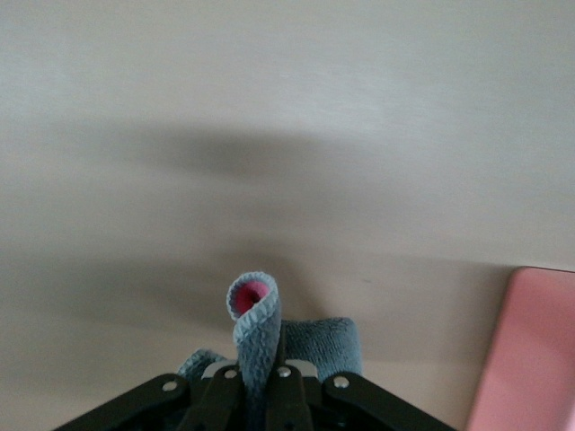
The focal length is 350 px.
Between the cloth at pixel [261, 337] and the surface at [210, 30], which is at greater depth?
the surface at [210, 30]

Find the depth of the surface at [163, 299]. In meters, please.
0.308 meters

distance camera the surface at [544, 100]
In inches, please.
10.3 inches

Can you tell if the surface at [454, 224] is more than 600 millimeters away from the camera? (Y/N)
N

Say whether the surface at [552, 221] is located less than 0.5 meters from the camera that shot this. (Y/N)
Y

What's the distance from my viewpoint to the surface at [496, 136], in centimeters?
26.9 centimeters

